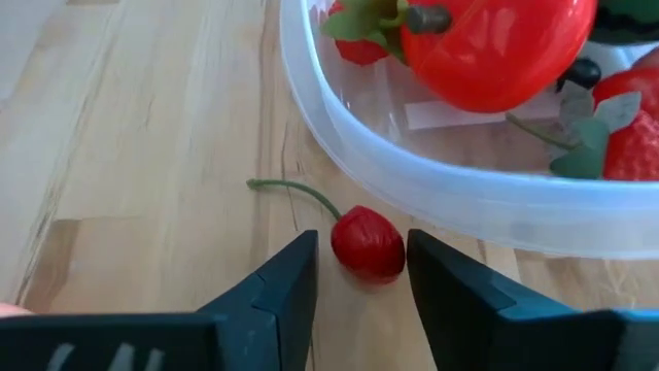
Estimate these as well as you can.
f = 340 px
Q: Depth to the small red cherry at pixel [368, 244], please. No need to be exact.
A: 4 in
